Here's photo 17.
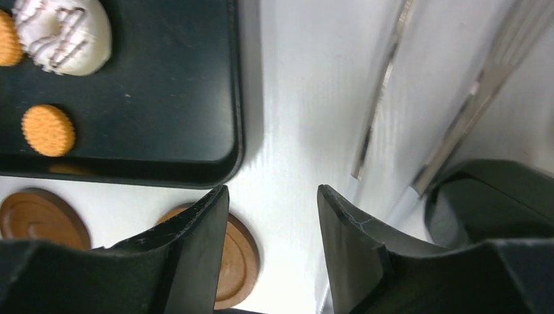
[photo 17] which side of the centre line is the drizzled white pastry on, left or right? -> left
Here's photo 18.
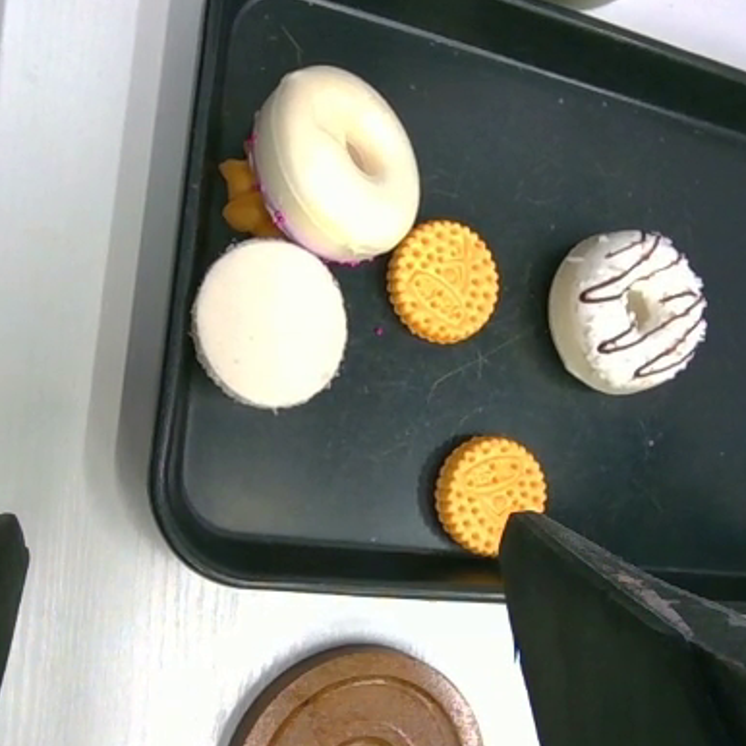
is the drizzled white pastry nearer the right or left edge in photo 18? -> right
